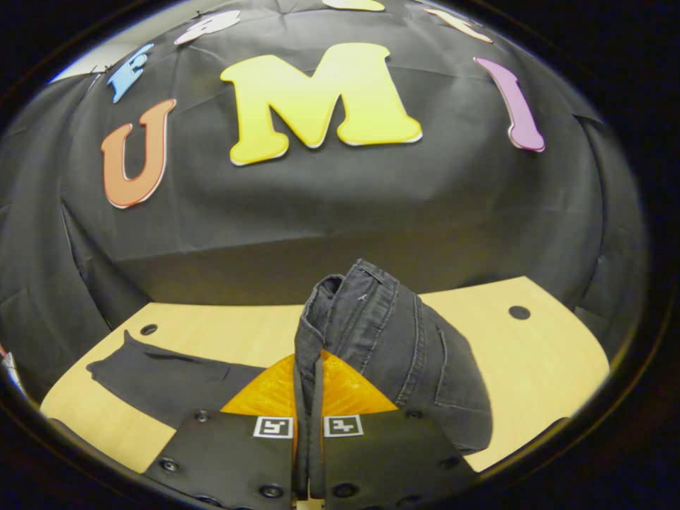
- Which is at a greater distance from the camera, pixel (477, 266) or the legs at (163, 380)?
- Pixel (477, 266) sits farther back.
